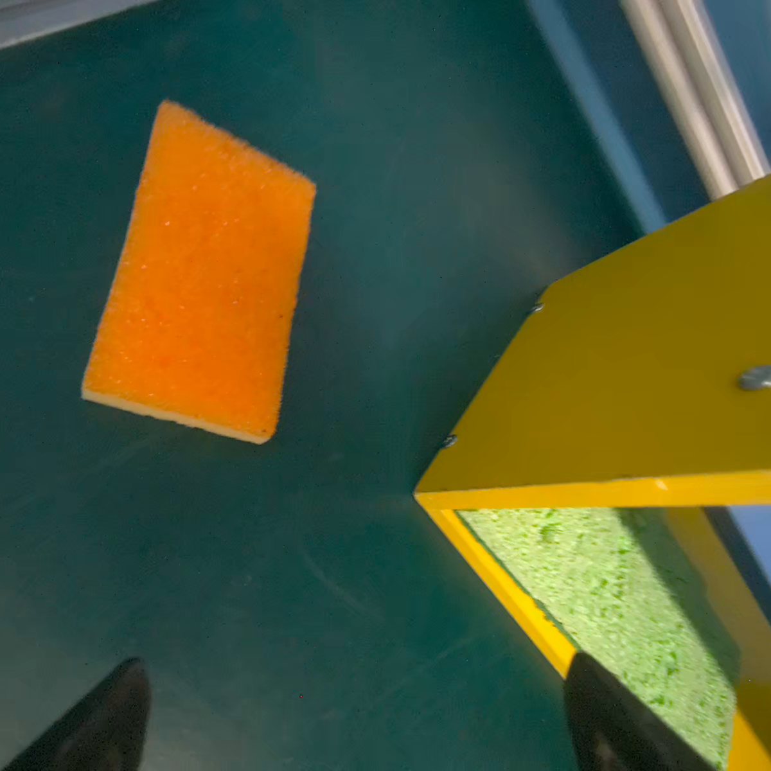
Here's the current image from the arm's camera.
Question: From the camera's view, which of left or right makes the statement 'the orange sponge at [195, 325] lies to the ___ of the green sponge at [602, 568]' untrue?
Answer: right

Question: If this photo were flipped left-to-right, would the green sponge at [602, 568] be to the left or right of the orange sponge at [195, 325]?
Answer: left

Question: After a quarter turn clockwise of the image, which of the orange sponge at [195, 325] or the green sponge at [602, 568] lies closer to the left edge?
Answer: the green sponge

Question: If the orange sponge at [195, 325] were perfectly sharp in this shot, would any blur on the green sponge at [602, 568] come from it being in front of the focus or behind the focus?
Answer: behind the focus

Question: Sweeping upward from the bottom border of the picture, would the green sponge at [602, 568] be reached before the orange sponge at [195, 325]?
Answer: yes

